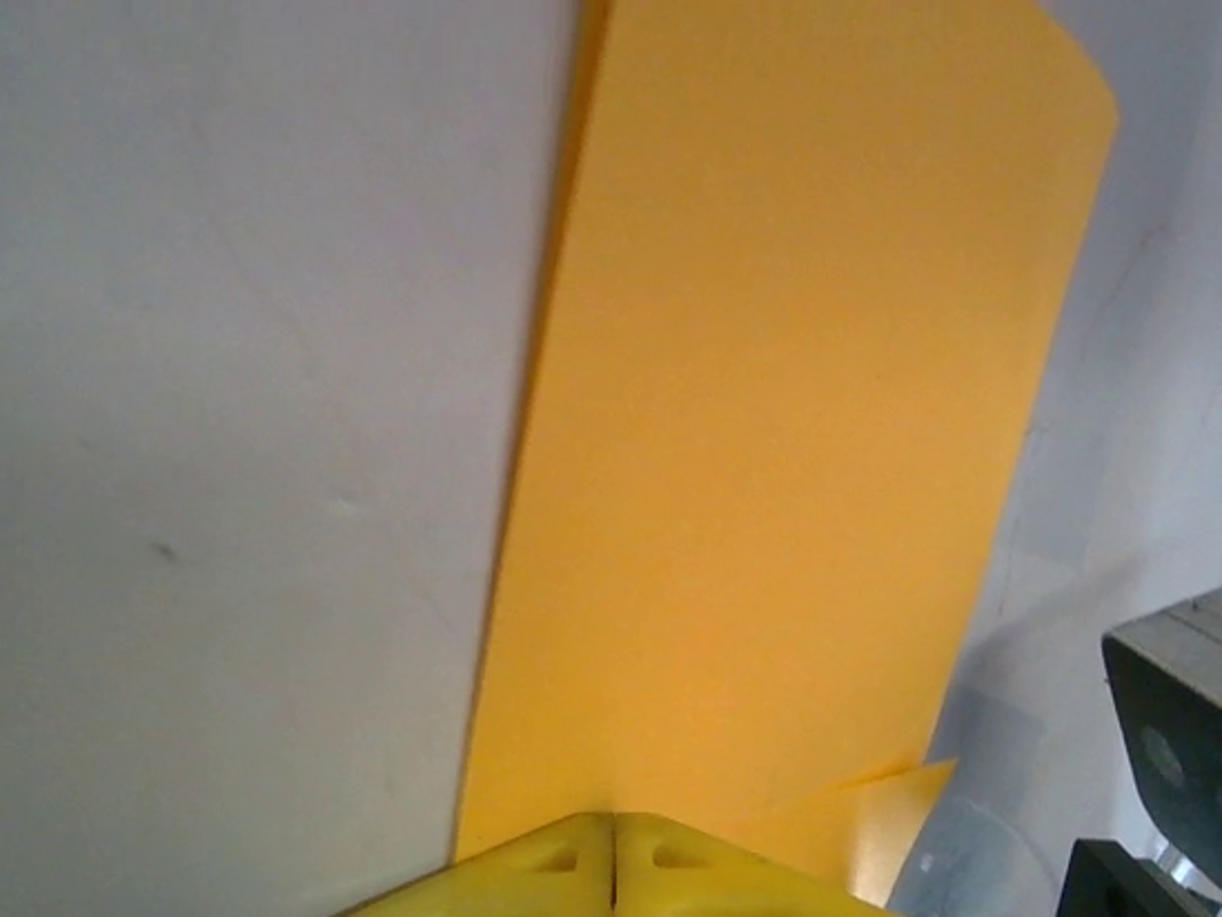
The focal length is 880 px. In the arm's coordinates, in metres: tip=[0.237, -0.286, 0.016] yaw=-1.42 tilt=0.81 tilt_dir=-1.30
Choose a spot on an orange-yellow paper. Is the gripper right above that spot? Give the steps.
Orange-yellow paper: at (824, 205)
Spot straight below the gripper: (605, 852)
Offset right in the picture ~ 0.031 m
Offset up in the picture ~ 0.065 m
Picture right, in the arm's axes = (cos(yaw), sin(yaw)) = (cos(-1.42), sin(-1.42)) = (0.150, -0.989)
Picture up, in the arm's axes = (-sin(yaw), cos(yaw)) = (0.989, 0.150)
Move = offset right * picture right + offset up * picture up = 0.031 * (0.150, -0.989) + 0.065 * (0.989, 0.150) = (0.069, -0.021) m
Goal = tip + move = (0.237, -0.286) + (0.069, -0.021) = (0.306, -0.307) m
Distance to move = sqrt(0.069**2 + (-0.021)**2) = 0.072 m
Lined up (within 0.02 m)? 0.072 >= 0.02, so no
